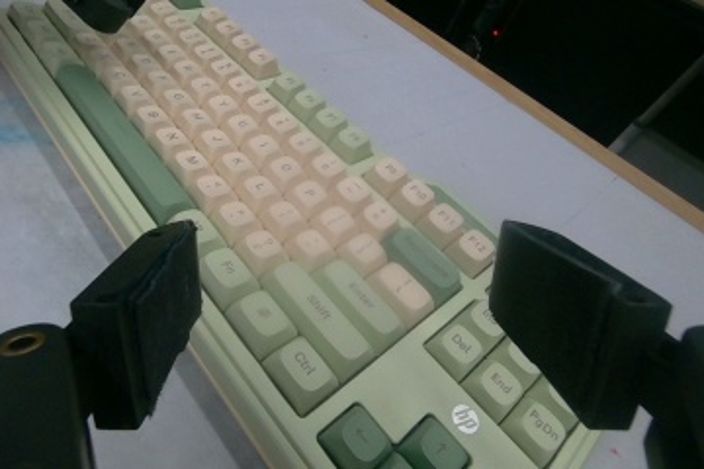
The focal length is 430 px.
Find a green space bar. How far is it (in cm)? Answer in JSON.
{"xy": [161, 194], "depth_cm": 17.9}
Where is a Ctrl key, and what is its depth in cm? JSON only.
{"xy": [302, 376], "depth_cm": 14.2}
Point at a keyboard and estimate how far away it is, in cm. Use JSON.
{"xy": [372, 376], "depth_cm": 15.4}
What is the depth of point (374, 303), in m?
0.17
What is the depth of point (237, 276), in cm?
16.1
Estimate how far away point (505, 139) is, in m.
0.36
